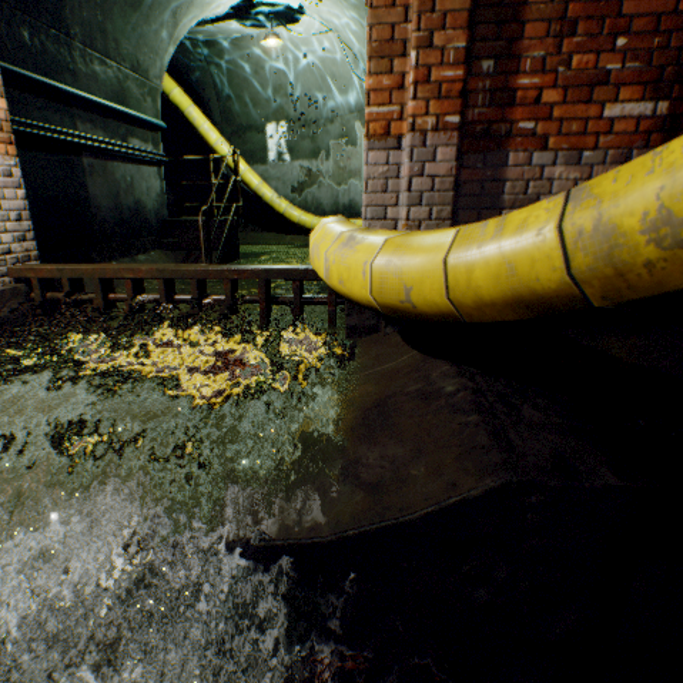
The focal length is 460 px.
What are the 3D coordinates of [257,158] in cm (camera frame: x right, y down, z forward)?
(-238, -502, 1286)

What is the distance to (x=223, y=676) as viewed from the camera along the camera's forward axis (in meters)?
1.68

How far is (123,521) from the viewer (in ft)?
7.04

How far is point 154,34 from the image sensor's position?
7.46 meters

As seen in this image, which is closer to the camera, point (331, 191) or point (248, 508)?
point (248, 508)

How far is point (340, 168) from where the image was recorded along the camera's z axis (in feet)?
39.2

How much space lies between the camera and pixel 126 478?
239cm

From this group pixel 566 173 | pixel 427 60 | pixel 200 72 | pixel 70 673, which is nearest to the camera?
pixel 70 673

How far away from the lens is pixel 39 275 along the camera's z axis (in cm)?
397

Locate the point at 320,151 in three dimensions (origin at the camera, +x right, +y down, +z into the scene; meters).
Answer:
(-0.61, -4.90, 12.21)

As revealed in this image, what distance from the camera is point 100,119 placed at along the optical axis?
21.5 feet

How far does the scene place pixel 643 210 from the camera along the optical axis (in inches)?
50.5

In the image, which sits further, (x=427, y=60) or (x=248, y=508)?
(x=427, y=60)

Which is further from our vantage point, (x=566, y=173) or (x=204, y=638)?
(x=566, y=173)

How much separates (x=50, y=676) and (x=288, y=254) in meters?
10.3

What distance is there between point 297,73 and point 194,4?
3.81 metres

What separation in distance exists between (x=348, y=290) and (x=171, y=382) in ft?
5.51

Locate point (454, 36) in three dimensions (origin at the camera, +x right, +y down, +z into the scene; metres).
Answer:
(0.68, -1.88, 3.01)

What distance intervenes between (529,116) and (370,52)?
114 cm

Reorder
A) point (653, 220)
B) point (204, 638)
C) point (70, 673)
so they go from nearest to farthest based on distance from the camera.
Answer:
point (653, 220) → point (204, 638) → point (70, 673)

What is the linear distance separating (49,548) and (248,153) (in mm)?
12524

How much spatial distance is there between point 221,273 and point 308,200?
9.44 meters

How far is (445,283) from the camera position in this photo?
73.0 inches
